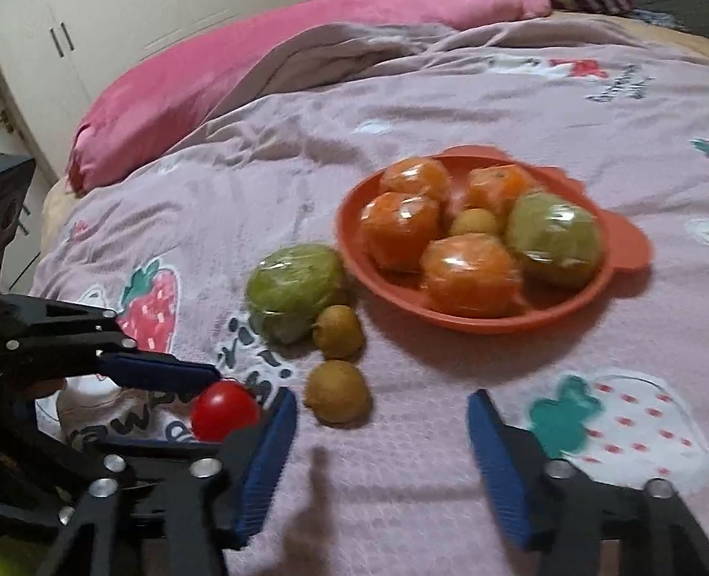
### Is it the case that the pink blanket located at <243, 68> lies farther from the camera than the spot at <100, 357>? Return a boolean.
true

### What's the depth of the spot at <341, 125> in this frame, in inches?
about 12.2in

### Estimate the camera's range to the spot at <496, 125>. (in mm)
about 257mm

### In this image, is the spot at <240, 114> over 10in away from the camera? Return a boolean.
true

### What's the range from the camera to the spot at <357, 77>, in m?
about 0.442m

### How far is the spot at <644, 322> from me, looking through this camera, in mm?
about 118mm

